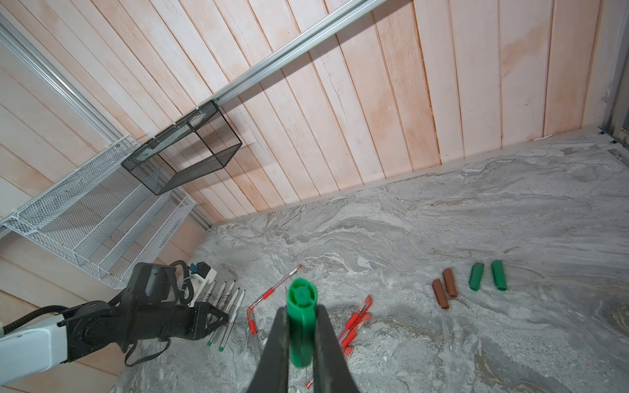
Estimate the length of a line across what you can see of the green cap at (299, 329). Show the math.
Actual size ~ 3.5 cm
Edge pixels: (297, 367), (303, 279)
Size in the image = sqrt((303 - 297)**2 + (367 - 279)**2) = 88 px
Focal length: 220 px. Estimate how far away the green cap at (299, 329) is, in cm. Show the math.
Depth = focal length * actual size / size in the image = 220 * 3.5 / 88 = 8.8 cm
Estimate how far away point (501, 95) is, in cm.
44.3
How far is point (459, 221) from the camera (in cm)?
41.7
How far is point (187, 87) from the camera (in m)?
0.61
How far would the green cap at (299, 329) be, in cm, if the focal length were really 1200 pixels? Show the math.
Depth = focal length * actual size / size in the image = 1200 * 3.5 / 88 = 47.7 cm
